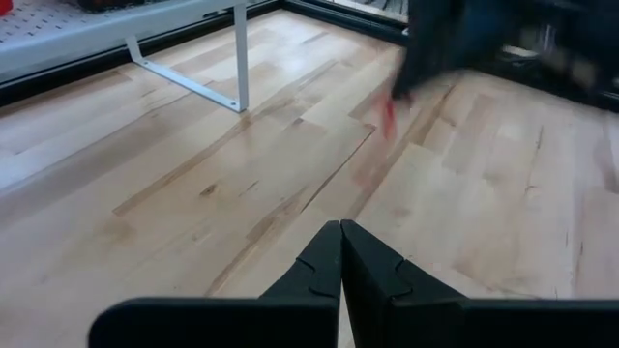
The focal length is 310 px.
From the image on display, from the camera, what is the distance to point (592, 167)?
37.3 centimetres

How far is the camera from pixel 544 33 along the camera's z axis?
182 mm

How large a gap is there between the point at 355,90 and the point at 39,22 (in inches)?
13.86

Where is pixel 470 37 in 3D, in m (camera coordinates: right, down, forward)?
(0.097, -0.086, 0.191)

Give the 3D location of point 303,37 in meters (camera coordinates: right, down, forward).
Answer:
(-0.017, -0.262, 0.583)

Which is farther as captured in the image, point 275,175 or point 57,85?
point 57,85

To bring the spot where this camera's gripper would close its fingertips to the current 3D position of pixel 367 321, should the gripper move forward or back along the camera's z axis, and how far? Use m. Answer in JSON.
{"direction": "back", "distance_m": 0.036}

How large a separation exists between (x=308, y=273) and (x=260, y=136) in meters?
0.31

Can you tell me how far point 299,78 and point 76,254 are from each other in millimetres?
348

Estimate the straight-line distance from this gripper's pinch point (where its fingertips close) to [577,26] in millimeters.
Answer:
173

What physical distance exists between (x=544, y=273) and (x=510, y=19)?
0.676ft

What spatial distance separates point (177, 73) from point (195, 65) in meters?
0.04

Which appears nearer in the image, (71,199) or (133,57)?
(71,199)

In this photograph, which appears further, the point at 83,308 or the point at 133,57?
the point at 133,57

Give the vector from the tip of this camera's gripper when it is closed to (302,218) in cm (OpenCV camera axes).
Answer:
(-1.9, 1.8, 17.1)

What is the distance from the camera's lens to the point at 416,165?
1.142 ft

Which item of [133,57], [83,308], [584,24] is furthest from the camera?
[133,57]

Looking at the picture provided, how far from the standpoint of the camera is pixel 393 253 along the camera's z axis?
0.258ft

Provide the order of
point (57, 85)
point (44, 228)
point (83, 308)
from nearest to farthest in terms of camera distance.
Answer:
point (83, 308), point (44, 228), point (57, 85)

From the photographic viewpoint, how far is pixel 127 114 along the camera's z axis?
0.37 metres

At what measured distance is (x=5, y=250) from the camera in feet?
0.77

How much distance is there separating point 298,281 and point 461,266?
0.24 m

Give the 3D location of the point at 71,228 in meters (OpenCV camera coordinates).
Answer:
(-0.197, 0.042, 0.253)

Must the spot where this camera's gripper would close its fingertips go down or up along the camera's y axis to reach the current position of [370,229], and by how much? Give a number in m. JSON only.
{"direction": "down", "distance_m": 0.028}

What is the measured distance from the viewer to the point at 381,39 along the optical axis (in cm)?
61.1

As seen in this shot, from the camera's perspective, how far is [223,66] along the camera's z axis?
18.81 inches

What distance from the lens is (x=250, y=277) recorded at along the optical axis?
0.779 feet
